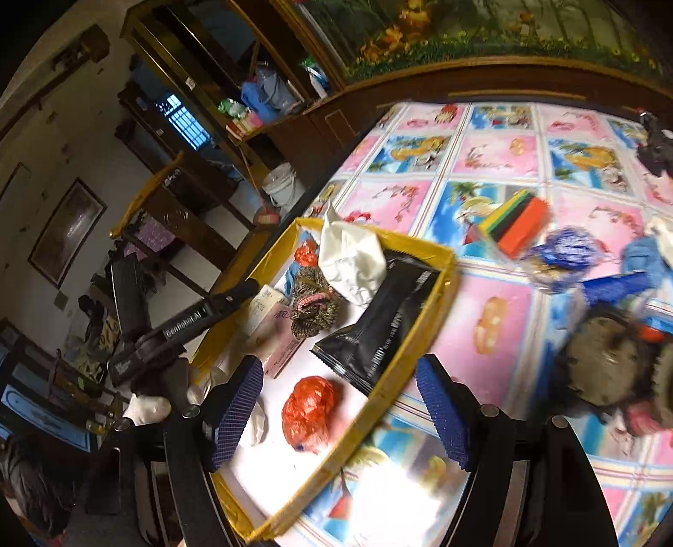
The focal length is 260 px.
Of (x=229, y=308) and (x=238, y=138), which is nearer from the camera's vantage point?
(x=229, y=308)

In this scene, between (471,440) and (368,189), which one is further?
(368,189)

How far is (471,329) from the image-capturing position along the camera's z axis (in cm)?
19.2

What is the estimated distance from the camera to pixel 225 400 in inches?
3.20

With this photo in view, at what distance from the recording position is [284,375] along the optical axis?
25.4 cm

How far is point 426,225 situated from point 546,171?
0.187 metres

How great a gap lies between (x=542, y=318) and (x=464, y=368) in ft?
0.260

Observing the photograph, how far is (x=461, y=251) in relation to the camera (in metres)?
0.242

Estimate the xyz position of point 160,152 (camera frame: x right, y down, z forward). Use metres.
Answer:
(-2.532, -1.791, 2.899)

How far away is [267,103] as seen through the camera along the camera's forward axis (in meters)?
1.336

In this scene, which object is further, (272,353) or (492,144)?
(492,144)

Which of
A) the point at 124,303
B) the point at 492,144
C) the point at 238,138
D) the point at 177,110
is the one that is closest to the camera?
the point at 124,303

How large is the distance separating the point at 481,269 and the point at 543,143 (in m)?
0.261

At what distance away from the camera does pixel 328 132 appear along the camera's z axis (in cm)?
135.0

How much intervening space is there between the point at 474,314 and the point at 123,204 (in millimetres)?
4632

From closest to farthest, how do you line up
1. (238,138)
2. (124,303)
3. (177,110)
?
(124,303) → (238,138) → (177,110)

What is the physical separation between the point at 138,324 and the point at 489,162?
1.441 feet

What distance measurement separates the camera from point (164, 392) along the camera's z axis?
0.580 feet

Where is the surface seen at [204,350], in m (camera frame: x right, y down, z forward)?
(-0.175, 0.100, 0.307)

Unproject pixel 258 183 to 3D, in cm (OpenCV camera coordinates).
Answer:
(-65.9, -76.5, 207.1)

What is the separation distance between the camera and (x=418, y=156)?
381 mm

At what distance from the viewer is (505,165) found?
276mm

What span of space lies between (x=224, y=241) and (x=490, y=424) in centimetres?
112.3
